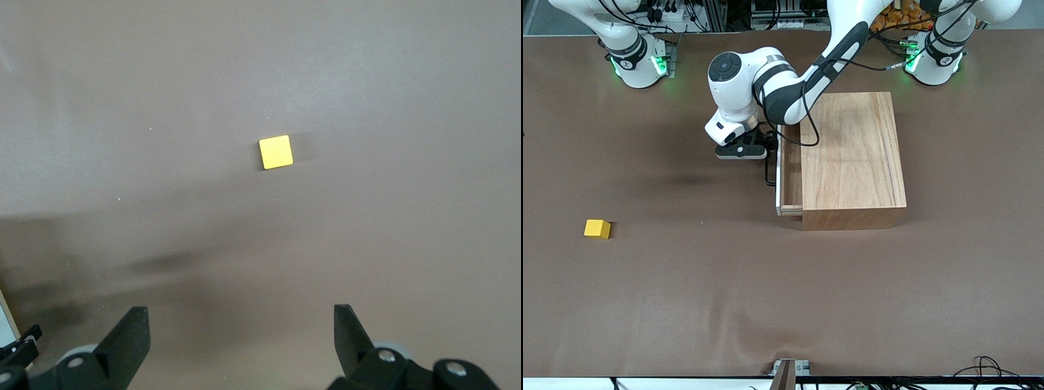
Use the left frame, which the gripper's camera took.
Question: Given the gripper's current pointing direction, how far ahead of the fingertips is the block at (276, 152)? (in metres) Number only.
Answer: 0.384

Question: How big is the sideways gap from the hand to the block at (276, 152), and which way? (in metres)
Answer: right: 0.038

